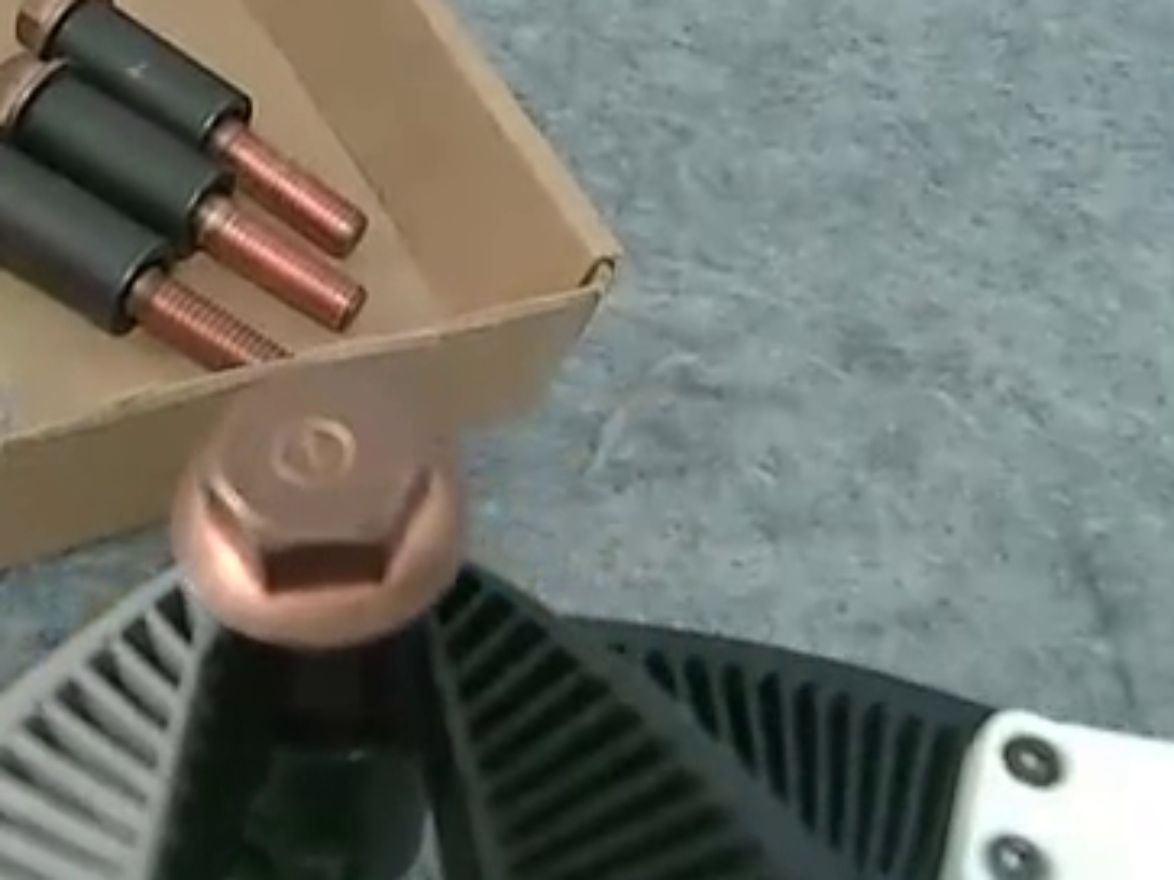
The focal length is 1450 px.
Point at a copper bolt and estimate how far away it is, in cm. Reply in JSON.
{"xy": [237, 237], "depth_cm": 27.0}
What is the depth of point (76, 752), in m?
0.102
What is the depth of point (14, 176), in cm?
26.0
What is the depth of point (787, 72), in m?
0.403
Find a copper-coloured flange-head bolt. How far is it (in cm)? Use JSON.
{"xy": [315, 525], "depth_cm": 11.1}
